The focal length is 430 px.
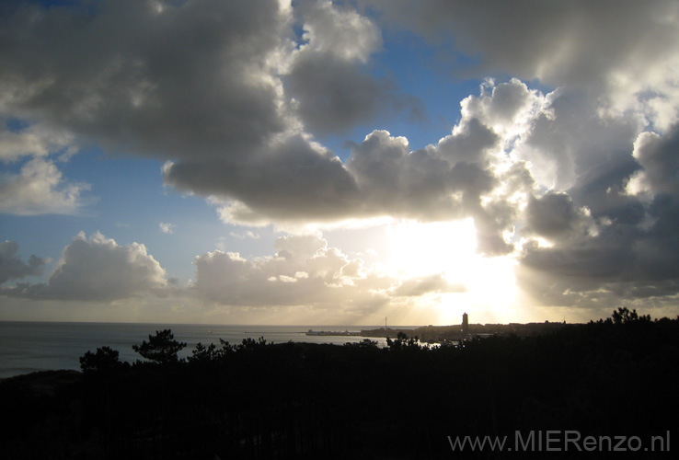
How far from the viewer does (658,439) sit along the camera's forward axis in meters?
17.4

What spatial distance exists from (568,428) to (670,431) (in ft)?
12.1

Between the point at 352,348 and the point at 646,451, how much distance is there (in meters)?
31.9

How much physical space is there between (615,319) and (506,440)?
1259 centimetres

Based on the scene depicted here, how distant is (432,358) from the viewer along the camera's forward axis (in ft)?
112

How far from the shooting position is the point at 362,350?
133 feet

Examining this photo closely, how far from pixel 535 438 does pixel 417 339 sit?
1626 cm

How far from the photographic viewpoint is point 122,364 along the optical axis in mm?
34312

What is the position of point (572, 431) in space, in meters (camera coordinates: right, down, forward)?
(9.85, 8.49, 18.36)

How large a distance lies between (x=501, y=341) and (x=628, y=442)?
15593mm

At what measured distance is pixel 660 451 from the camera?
17.1 metres

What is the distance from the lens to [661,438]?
1736 cm

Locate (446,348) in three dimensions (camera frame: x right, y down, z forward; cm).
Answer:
(913, 1007, 3703)

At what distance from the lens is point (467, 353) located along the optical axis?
32562 mm

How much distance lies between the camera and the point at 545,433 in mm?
19344

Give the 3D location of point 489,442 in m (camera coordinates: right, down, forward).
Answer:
(9.29, 13.18, 27.02)

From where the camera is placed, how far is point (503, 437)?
26.6m

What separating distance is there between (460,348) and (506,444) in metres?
9.96
